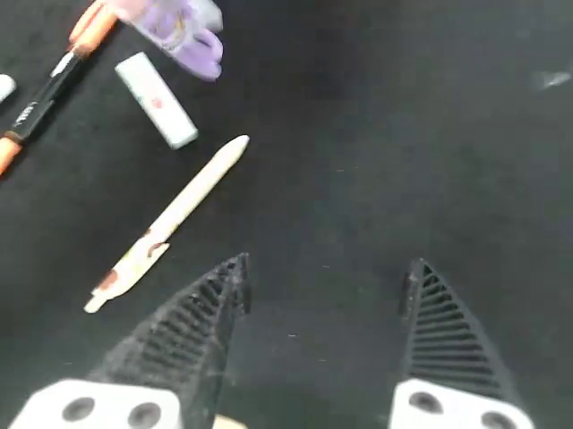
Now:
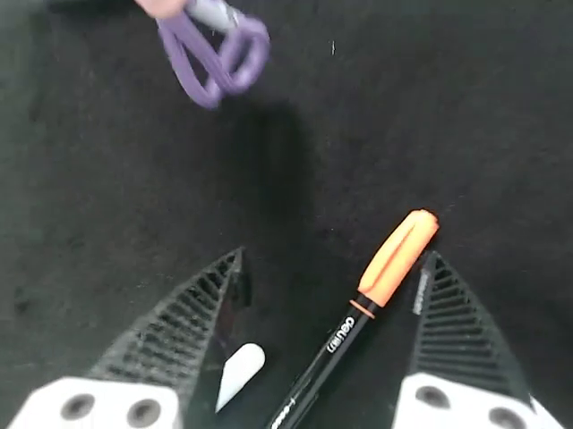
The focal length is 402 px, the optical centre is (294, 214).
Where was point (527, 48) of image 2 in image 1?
out of view
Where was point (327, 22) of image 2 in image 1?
out of view
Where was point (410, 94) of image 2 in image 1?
out of view
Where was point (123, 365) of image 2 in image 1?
on the gripper
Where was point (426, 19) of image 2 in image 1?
out of view
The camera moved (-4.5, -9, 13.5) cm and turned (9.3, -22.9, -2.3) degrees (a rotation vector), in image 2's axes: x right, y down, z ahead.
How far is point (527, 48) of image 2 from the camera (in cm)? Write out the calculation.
Same point in image 1: out of view, so can't triangulate
Depth by eye ≈ 18.2 cm
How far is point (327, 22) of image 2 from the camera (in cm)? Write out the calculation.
Same point in image 1: out of view, so can't triangulate
Depth by eye ≈ 20.5 cm
